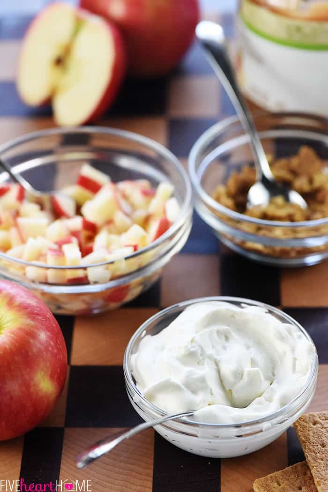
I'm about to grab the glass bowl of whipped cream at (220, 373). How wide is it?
88 mm
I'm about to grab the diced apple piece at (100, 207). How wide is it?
15 mm
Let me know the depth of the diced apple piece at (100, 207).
573 mm
